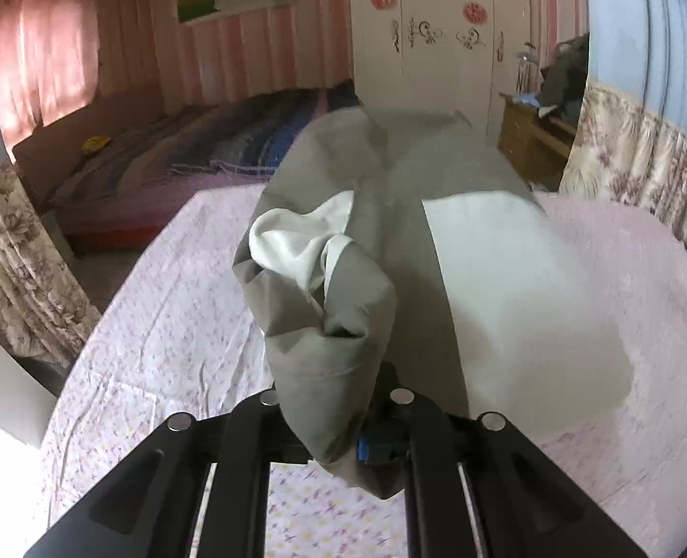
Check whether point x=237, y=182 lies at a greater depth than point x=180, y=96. No
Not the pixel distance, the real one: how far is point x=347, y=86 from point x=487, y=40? 1.36 meters
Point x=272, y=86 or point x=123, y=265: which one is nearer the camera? Point x=123, y=265
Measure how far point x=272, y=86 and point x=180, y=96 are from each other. 1.08 meters
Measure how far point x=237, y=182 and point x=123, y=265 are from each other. 0.93 meters
